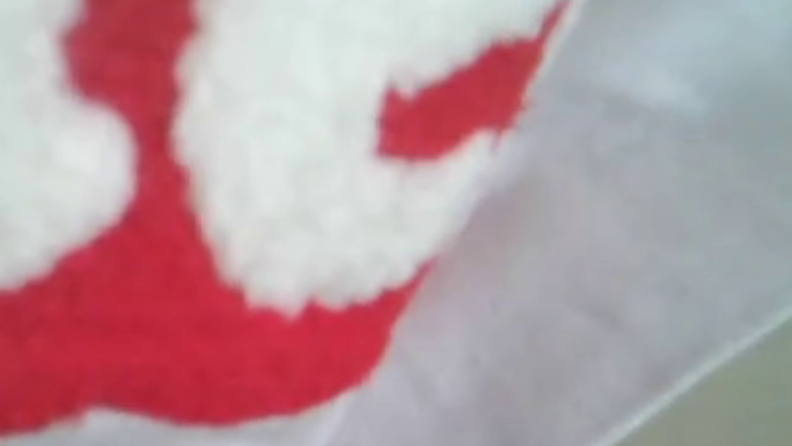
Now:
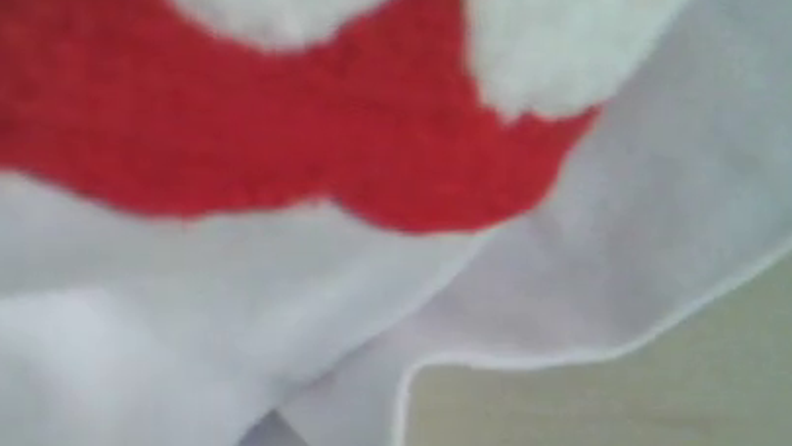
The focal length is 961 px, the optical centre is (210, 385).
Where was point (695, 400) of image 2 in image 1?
out of view
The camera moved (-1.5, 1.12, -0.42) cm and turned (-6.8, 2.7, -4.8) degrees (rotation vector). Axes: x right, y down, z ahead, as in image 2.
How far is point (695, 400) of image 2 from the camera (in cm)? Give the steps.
Match in image 1: out of view, so can't triangulate
Depth ≈ 11.4 cm
